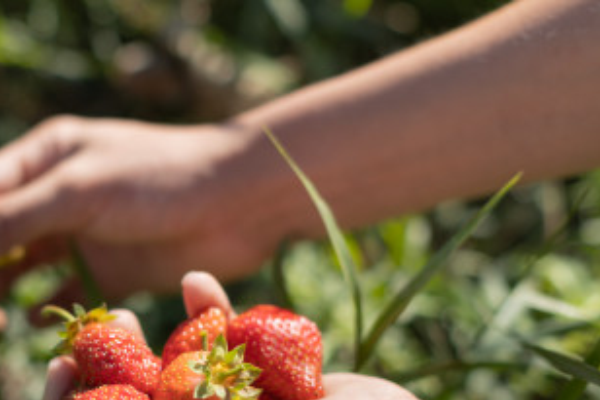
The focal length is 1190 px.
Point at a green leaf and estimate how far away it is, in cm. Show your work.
Position in the image: (332, 237)
Opposite edges: (267, 129), (359, 346)
Size in pixels = √((359 − 267)² + (346 − 129)²) = 236 px
Actual size ≈ 9.0 cm
Depth = focal length × actual size ÷ size in pixels = 1190 × 9.0 ÷ 236 = 45.4 cm
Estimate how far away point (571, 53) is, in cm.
50.0
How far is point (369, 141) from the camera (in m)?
0.55
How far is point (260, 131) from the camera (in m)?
0.57
